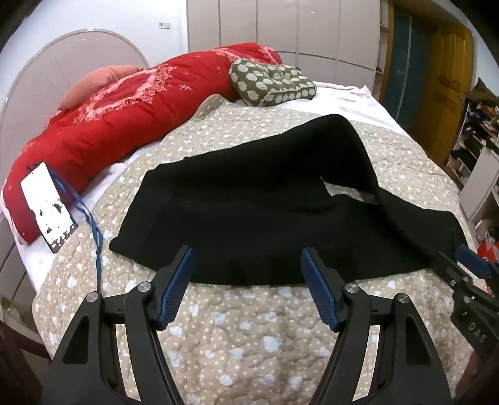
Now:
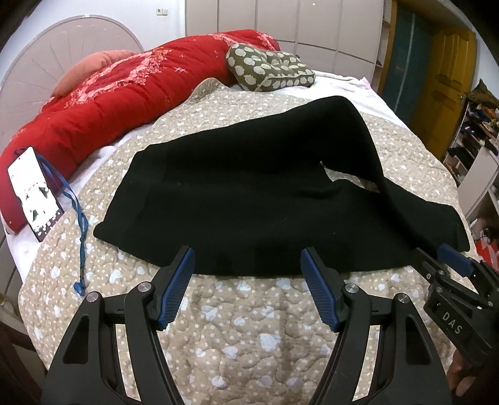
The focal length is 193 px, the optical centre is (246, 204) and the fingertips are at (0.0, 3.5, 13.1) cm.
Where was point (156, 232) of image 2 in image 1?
[168, 247]
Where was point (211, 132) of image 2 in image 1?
[217, 152]
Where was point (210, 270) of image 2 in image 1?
[218, 280]
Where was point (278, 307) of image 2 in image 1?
[280, 312]
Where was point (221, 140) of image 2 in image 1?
[226, 159]
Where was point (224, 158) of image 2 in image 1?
[228, 178]
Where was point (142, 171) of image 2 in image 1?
[153, 189]
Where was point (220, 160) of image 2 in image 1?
[224, 180]
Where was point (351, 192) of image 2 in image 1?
[349, 205]
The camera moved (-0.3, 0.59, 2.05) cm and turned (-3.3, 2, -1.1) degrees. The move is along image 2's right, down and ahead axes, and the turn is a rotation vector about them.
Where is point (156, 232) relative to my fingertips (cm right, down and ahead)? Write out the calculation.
Same point in image 1: (168, 247)
Lens distortion: small
Without the rotation = (168, 247) rotated by (3.3, -2, 1.1) degrees = (160, 234)
Shift in x = 160 - 156 = 4 px, too small to triangulate
Depth by eye ~ 18.6 cm
Right of the camera ~ -9.5 cm
Down from the camera ~ 3.0 cm
Offset = (right, down, depth) - fingertips = (-9.5, 3.0, 18.6) - (0.0, 3.5, 13.1) = (-9.5, -0.5, 5.5) cm
Between the fingers? no
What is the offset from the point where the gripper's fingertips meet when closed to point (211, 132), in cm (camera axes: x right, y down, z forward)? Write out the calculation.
Same point in image 1: (217, 152)
Lens distortion: small
Without the rotation = (217, 152) rotated by (3.3, -2, 1.1) degrees = (211, 139)
Shift in y = 139 - 132 = 7 px, too small to triangulate
Depth by eye ~ 23.7 cm
Right of the camera ~ -4.7 cm
Down from the camera ~ -9.4 cm
Offset = (right, down, depth) - fingertips = (-4.7, -9.4, 23.7) - (0.0, 3.5, 13.1) = (-4.7, -12.9, 10.6) cm
Between the fingers? no
